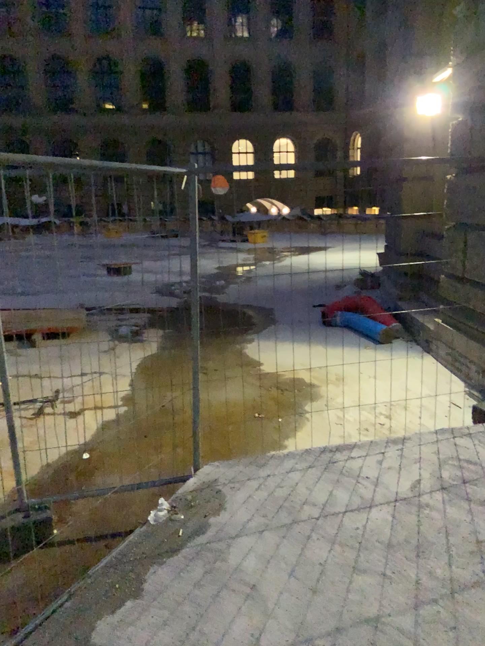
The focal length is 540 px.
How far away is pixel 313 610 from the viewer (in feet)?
6.72

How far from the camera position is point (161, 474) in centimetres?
304

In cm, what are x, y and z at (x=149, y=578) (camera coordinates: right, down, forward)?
(-39, 110, 226)

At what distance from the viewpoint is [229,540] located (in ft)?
8.09

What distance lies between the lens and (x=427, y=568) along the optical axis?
2.20 meters

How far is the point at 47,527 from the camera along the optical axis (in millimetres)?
2877

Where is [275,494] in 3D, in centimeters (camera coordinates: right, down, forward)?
(18, 93, 280)

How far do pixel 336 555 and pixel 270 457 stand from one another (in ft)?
3.09

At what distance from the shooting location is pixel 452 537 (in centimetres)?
237

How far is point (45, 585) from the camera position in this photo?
2416 mm

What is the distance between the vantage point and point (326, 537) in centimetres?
244

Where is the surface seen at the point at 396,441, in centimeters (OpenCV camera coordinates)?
(94, 77, 327)

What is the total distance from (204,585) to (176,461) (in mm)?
992

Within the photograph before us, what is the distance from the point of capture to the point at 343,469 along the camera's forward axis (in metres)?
3.01
